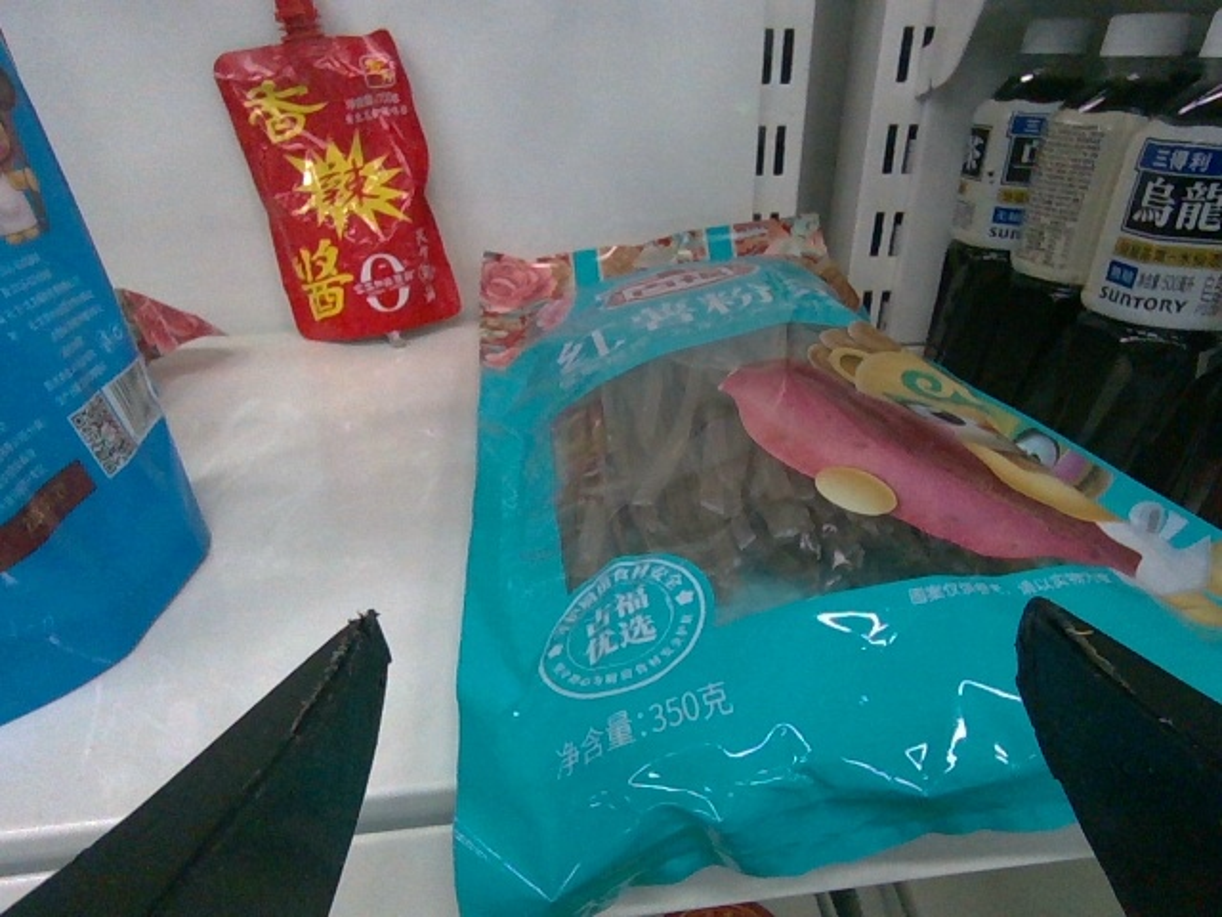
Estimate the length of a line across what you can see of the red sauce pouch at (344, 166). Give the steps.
Real span ≈ 9.0 cm
Edges: (261, 194), (424, 140)
Span in pixels = √((424 - 261)² + (194 - 140)²) = 172 px
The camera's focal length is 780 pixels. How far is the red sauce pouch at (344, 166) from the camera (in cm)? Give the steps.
Distance = focal length · real span / span in pixels = 780 · 9.0 / 172 = 40.8 cm
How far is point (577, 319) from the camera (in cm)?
36.5
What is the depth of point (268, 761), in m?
0.072
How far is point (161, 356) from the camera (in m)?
0.385
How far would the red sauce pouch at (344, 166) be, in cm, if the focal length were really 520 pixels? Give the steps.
Distance = focal length · real span / span in pixels = 520 · 9.0 / 172 = 27.2 cm
